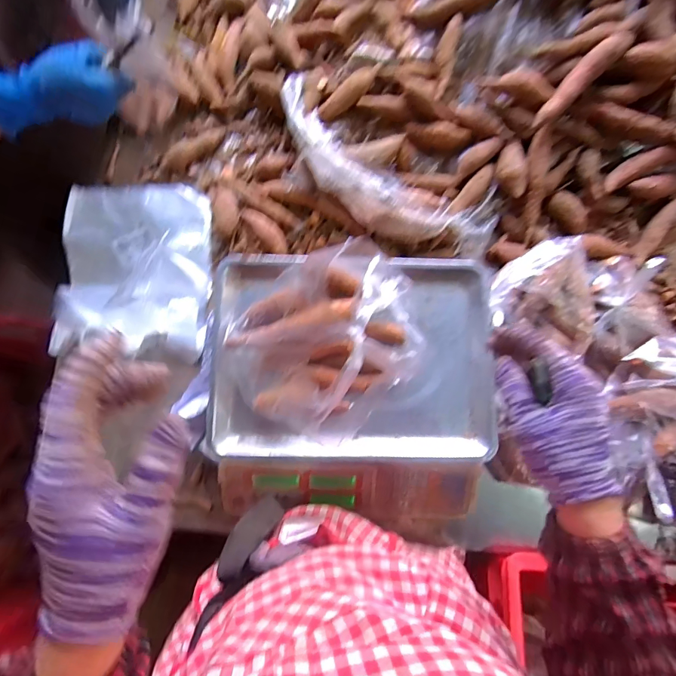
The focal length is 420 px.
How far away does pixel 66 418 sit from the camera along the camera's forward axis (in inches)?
8.32

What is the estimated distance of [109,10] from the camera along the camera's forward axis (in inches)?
20.64

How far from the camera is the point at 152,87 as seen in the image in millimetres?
664

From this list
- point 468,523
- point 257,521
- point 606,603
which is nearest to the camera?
point 606,603

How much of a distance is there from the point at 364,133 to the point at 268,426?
18.23 inches

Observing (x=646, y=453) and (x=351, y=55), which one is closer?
(x=646, y=453)

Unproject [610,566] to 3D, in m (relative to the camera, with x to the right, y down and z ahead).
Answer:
(0.186, 0.156, 0.288)

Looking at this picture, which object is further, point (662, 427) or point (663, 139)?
point (663, 139)

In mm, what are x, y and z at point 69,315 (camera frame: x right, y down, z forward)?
(-371, -31, 584)

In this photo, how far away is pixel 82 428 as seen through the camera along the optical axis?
0.705ft

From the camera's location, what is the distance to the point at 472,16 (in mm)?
627

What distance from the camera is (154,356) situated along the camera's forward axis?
0.62m

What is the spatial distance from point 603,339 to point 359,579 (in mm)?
448

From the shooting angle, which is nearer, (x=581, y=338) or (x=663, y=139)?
(x=581, y=338)

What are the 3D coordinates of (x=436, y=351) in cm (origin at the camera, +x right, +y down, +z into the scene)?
(12.2, 1.6, 52.4)

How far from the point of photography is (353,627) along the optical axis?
297 millimetres

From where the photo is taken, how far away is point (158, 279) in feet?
2.02

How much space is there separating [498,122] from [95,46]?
52.4 cm

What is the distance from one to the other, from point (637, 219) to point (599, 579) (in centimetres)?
57.8

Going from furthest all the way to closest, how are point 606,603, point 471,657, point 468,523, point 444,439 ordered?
point 468,523
point 444,439
point 606,603
point 471,657

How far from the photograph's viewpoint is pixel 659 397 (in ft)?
1.78

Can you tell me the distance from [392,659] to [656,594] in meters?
0.18

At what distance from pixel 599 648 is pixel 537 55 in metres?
0.70
